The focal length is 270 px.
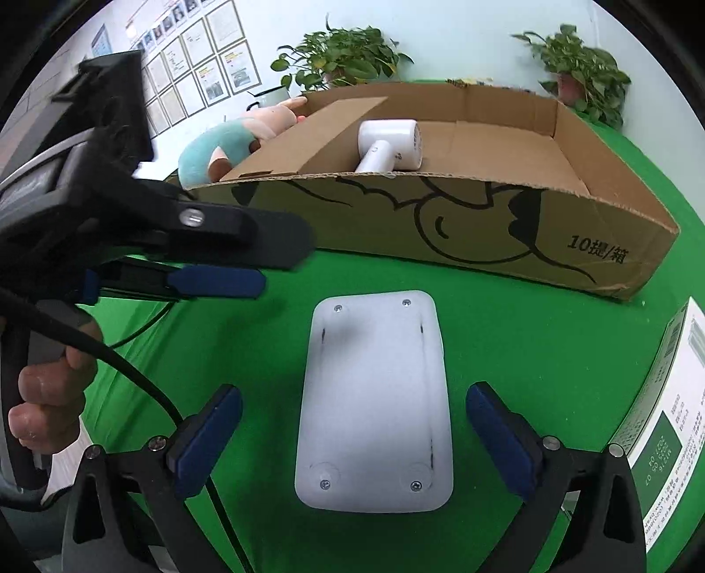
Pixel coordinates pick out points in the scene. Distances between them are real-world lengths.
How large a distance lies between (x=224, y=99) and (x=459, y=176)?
2057 millimetres

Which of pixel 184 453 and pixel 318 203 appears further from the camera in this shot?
pixel 318 203

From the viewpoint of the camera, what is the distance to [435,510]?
105 mm

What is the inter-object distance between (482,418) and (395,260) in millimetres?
141

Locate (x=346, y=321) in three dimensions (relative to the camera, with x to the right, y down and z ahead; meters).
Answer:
(-0.004, 0.012, 0.167)

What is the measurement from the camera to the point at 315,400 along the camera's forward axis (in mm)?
140

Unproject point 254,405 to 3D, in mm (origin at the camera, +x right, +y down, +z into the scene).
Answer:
(-65, 69, 164)

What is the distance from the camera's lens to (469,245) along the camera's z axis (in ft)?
0.557

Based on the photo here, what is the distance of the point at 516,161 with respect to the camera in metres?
0.283

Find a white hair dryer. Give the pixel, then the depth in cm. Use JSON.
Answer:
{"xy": [388, 143], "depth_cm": 25.4}

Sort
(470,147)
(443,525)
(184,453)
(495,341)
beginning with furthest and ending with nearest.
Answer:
(470,147) → (495,341) → (443,525) → (184,453)

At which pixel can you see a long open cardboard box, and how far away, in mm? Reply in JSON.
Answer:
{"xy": [441, 221], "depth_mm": 162}

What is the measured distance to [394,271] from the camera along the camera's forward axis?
207mm

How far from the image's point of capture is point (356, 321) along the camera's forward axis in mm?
165

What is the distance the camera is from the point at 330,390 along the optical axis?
5.58 inches

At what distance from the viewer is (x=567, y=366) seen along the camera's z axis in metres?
0.135

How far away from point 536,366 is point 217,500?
22.3 cm

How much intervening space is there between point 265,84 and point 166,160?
1494mm

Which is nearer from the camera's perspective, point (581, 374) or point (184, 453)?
point (184, 453)
